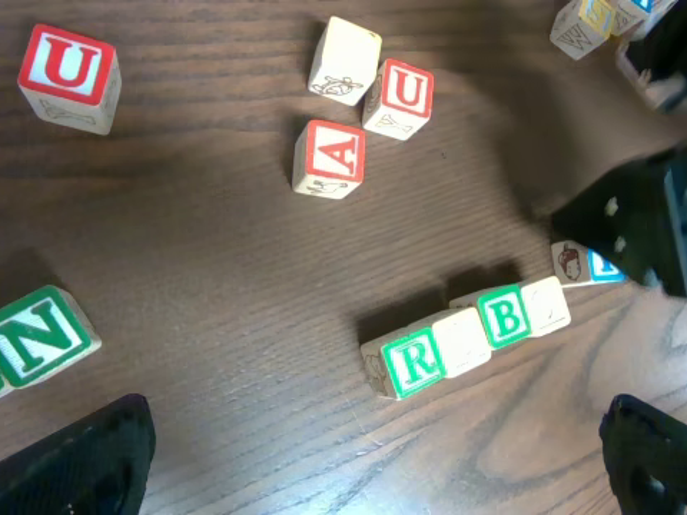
Prompt: Tell me the sideways distance I'd have to cover to line up with the green-faced cube seen at (35, 336). Reply in plain English.
Response: Taken left-right from the claw, the green-faced cube seen at (35, 336) is located 12.7 centimeters to the left.

Prompt: What is the depth gap between the gripper fingertips and the green-faced cube seen at (35, 336), along the approach direction only? Reply in plain English.
Response: Counting only the direction the gripper points, the green-faced cube seen at (35, 336) is ahead of the jaw tips by 7.1 centimeters.

